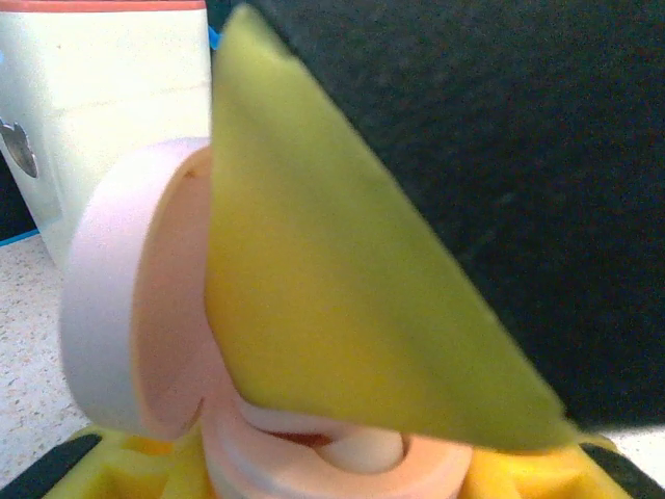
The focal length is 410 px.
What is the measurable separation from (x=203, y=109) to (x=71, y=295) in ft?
0.94

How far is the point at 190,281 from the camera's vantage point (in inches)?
2.55

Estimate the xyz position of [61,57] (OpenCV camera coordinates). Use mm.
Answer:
(-145, -102, 214)

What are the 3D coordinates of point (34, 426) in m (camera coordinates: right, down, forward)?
(-0.168, 0.100, 0.226)

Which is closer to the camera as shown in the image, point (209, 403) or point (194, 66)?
point (209, 403)

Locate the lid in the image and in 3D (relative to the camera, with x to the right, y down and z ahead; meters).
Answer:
(104, 301), at (-0.023, 0.005, 0.040)

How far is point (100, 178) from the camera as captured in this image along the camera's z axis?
0.26 metres

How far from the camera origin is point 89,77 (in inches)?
8.96

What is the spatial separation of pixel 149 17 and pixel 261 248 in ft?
0.88

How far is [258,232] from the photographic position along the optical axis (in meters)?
0.04

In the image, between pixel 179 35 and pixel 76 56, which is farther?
pixel 179 35

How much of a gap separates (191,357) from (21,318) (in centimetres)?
31.5

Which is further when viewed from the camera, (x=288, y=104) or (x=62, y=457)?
(x=62, y=457)

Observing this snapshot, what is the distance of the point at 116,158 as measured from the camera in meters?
0.26

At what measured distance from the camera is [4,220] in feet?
1.32

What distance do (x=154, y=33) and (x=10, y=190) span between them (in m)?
0.27

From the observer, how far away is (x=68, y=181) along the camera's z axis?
252mm

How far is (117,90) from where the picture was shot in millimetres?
243
